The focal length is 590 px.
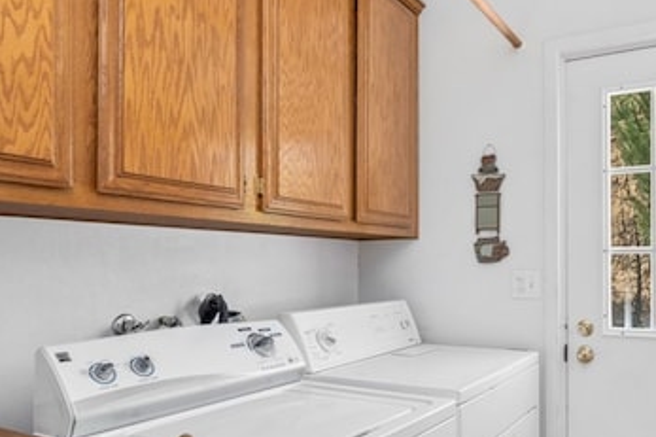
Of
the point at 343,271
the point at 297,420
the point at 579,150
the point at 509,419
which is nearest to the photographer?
the point at 297,420

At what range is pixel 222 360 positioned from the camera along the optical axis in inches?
67.9

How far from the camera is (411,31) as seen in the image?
2622mm

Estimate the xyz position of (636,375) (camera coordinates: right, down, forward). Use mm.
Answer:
(1165, 593, 2031)

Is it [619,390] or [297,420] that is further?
[619,390]

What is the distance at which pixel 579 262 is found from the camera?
7.21 feet

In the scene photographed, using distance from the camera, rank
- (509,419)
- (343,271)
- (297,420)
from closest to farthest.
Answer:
1. (297,420)
2. (509,419)
3. (343,271)

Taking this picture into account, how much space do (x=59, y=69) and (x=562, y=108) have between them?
176 cm

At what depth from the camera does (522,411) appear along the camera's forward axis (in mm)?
2016

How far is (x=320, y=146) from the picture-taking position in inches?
80.7

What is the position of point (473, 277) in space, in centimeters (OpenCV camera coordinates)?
(62, 25, 242)

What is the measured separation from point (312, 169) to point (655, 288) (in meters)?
1.34

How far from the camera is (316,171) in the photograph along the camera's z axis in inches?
79.8

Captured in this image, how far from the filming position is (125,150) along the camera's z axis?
1462 mm

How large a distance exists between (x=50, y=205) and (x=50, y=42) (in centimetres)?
33

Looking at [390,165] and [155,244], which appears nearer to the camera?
[155,244]

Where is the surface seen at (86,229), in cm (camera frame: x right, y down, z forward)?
(-66, 4, 177)

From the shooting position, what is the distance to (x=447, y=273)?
2.50m

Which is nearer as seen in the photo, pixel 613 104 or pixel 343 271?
pixel 613 104

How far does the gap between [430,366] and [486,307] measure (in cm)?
53

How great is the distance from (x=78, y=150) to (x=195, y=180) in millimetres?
299

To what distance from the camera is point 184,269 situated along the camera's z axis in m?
2.01

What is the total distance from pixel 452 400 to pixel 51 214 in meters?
1.14
